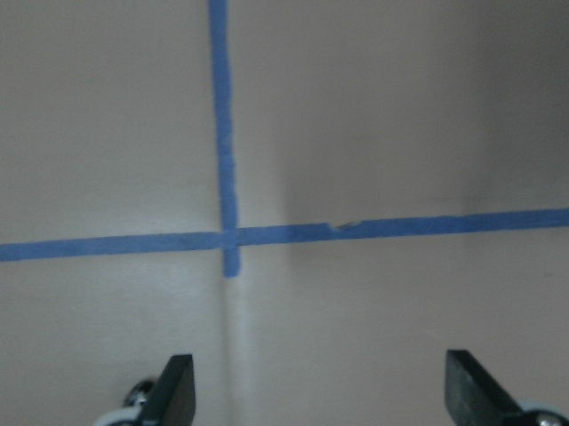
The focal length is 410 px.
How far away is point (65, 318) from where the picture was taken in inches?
9.37

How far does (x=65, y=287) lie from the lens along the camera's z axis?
0.236 m

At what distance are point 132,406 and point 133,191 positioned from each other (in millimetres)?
125

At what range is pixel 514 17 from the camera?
21.0cm

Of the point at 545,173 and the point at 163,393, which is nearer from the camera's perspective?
the point at 163,393

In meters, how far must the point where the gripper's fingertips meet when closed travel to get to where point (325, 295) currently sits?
0.072

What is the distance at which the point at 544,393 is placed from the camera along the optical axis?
0.762 ft

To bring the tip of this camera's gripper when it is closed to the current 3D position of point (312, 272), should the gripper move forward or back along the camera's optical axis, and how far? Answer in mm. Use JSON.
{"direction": "forward", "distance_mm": 69}

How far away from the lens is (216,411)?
241 millimetres

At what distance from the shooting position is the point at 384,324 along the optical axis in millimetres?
231

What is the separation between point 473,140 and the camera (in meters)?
0.218

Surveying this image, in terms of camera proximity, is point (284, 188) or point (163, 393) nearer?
point (163, 393)

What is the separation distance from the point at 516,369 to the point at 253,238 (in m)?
0.165

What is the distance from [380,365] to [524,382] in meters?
0.082

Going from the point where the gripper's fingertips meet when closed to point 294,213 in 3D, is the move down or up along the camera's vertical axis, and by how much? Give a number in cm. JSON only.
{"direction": "up", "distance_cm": 5.7}

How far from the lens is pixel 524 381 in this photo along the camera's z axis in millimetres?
232

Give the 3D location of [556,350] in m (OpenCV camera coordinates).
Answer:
(0.150, 0.077, 0.229)

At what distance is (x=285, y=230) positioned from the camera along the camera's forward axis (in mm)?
227

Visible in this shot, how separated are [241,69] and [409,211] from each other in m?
0.117

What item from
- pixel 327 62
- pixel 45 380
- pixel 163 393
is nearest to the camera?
pixel 163 393

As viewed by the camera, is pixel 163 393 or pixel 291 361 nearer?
pixel 163 393

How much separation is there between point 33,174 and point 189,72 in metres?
0.105

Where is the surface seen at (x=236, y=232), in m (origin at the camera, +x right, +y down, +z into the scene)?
(-0.028, 0.011, 0.228)

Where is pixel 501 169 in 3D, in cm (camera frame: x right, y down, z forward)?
(11.4, -2.3, 21.9)

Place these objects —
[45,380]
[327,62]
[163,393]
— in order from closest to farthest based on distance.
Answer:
1. [163,393]
2. [327,62]
3. [45,380]

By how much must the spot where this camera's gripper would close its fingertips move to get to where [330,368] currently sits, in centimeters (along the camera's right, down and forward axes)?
(1.3, 3.1, 7.5)

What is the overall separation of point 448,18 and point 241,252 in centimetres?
16.4
